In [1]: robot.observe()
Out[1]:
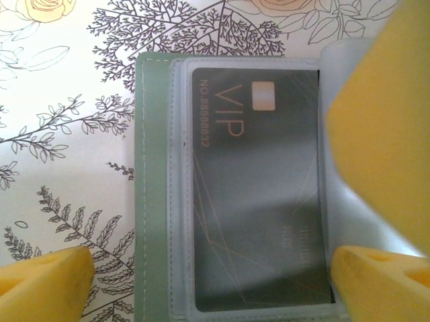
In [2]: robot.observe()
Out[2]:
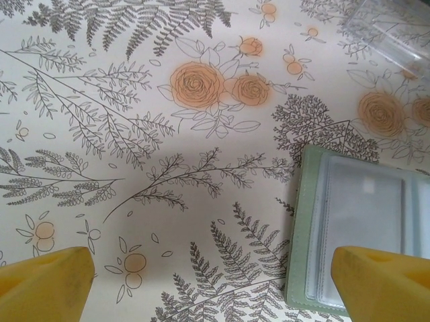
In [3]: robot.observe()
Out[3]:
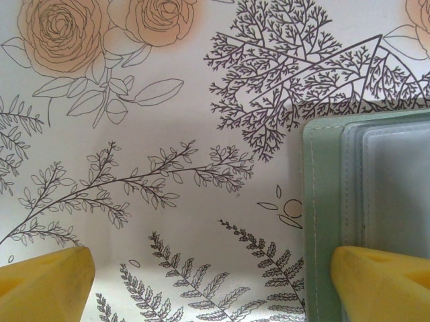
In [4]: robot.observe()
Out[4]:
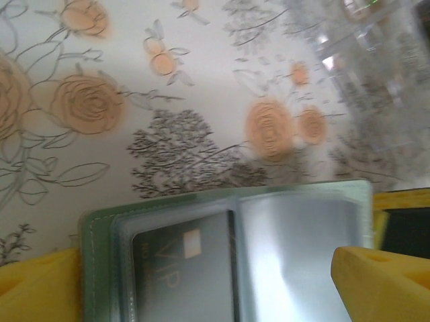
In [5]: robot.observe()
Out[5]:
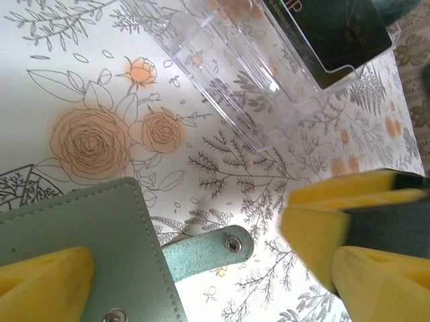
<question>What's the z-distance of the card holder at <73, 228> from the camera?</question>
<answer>Roughly 9.8 cm</answer>
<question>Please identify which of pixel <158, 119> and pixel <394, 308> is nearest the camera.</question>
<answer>Pixel <394, 308></answer>
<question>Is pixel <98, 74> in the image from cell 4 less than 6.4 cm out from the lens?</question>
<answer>No</answer>
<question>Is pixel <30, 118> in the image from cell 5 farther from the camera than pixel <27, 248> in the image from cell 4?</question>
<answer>Yes</answer>
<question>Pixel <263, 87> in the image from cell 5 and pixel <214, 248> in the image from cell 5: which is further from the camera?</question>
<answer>Pixel <263, 87> in the image from cell 5</answer>
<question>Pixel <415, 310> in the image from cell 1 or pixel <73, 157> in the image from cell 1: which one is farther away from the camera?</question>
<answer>Pixel <73, 157> in the image from cell 1</answer>
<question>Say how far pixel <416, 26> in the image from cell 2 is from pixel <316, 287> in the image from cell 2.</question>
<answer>Roughly 24.6 cm</answer>
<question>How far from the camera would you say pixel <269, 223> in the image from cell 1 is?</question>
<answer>Roughly 9.1 cm</answer>
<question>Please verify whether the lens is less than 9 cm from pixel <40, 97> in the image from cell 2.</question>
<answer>No</answer>
